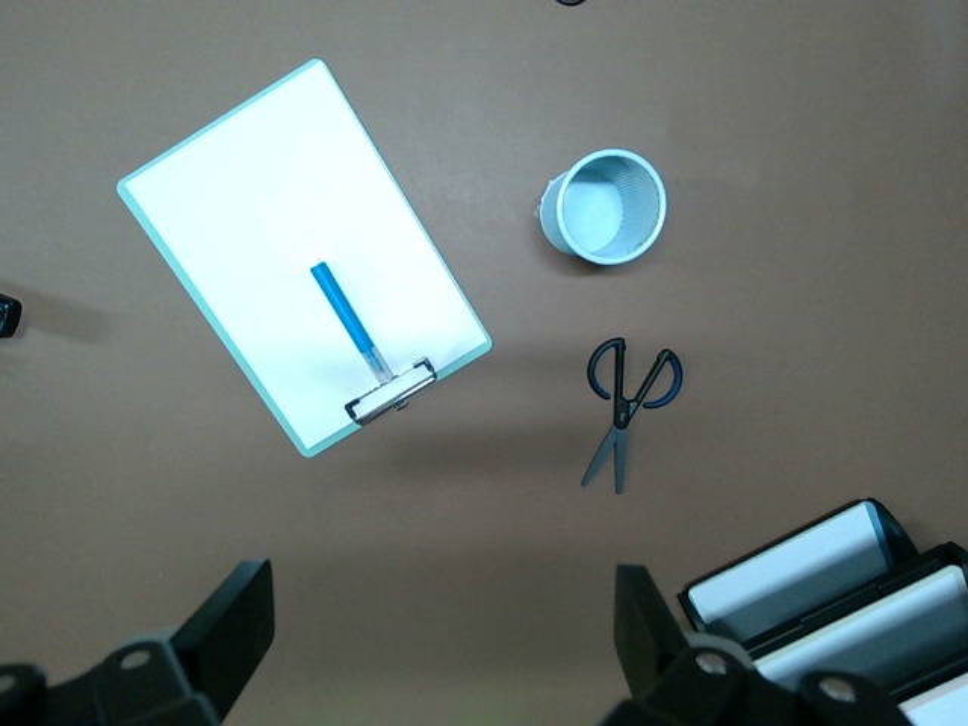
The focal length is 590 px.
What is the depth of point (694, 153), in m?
0.562
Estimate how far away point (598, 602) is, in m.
0.638
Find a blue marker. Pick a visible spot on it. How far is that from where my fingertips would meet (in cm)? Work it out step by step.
Where the fingertips would meet: at (449, 578), depth: about 16.4 cm
Blue marker: at (365, 344), depth: about 56.0 cm
Ahead = object depth - fingertip depth = 56.0 - 16.4 = 39.6 cm
Right of the fingertips: about -10.6 cm
Down from the fingertips: about -8.0 cm
Straight-line distance = sqrt(ahead^2 + right^2 + down^2) = sqrt(39.6^2 + (-10.6)^2 + (-8.0)^2) = 41.8 cm
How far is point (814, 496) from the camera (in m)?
0.633
